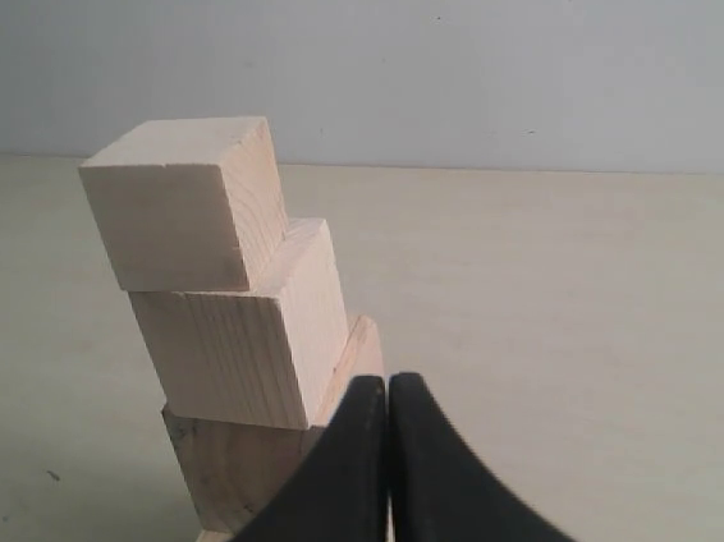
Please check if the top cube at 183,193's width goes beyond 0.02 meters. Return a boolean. true
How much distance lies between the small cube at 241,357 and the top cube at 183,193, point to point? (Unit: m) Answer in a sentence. My estimate is 0.052 meters.
